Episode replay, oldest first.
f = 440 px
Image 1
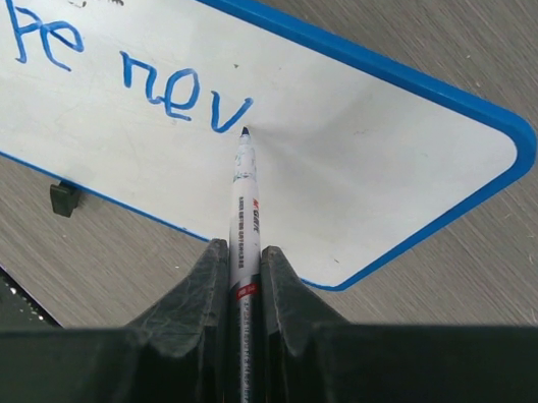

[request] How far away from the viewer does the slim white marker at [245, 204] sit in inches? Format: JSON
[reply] {"result_in": 5.9}
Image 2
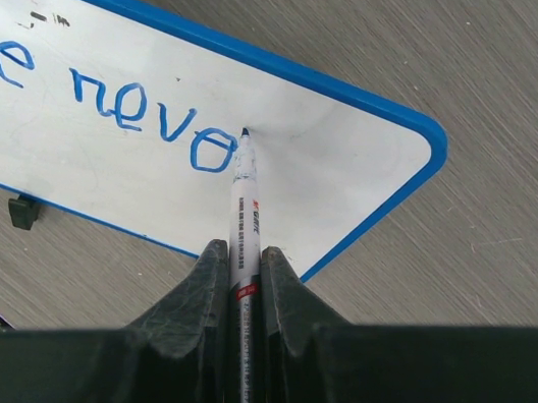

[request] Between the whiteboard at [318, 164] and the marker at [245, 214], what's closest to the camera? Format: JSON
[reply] {"result": "marker"}
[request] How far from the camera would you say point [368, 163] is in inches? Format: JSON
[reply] {"result_in": 7.4}
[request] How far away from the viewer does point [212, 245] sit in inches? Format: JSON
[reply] {"result_in": 5.7}
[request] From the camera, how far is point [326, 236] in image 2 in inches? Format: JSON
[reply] {"result_in": 10.0}
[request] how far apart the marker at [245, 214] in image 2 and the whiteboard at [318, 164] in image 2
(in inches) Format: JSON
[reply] {"result_in": 2.5}
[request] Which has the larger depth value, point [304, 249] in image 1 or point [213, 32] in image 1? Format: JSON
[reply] {"result": "point [304, 249] in image 1"}
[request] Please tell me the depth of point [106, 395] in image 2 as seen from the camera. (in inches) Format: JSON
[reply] {"result_in": 1.3}
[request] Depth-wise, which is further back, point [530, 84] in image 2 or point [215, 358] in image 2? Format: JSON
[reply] {"result": "point [530, 84] in image 2"}
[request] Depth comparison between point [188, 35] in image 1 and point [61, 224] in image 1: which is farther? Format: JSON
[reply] {"result": "point [61, 224] in image 1"}
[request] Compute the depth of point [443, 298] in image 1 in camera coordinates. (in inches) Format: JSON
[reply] {"result_in": 14.1}
